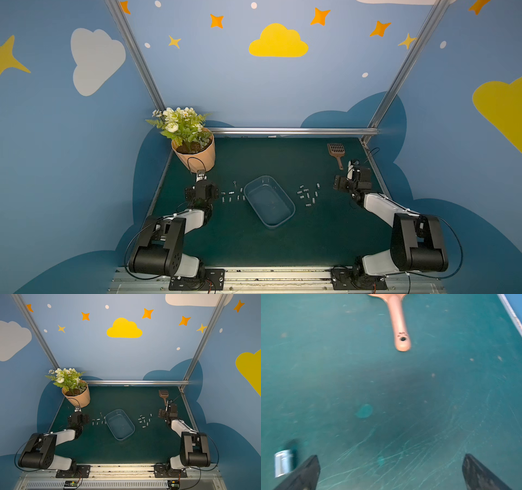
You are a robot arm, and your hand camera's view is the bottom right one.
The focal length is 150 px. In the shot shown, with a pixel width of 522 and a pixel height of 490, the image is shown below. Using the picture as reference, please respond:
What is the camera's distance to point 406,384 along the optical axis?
20.1 cm

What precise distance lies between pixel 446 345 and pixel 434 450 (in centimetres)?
13.7

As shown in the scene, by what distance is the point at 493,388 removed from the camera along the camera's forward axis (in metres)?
0.206

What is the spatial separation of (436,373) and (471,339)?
80 millimetres

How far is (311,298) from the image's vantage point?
24.1 centimetres

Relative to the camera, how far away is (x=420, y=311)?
0.238 metres

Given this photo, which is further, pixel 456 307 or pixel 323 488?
pixel 456 307

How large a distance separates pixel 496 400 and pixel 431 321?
137 millimetres

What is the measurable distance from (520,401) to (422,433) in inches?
5.35

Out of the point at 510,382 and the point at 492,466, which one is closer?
the point at 492,466

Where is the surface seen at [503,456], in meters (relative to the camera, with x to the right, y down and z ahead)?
(0.127, 0.068, 0.181)

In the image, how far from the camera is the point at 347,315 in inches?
9.10

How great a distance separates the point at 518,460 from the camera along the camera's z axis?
181 mm

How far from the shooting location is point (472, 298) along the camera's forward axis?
0.254 metres

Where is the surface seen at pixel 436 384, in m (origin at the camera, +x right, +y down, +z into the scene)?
(0.059, -0.009, 0.203)

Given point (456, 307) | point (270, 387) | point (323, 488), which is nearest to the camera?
point (323, 488)

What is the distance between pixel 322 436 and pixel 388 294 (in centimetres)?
21.5

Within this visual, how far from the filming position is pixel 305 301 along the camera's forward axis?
0.779 feet

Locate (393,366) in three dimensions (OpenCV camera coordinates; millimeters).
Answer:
(3, -33, 208)

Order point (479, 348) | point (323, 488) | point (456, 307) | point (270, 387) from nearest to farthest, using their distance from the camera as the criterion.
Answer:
point (323, 488) < point (270, 387) < point (479, 348) < point (456, 307)

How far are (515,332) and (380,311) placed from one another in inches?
8.35

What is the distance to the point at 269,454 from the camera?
17.0 cm

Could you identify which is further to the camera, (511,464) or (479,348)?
(479,348)
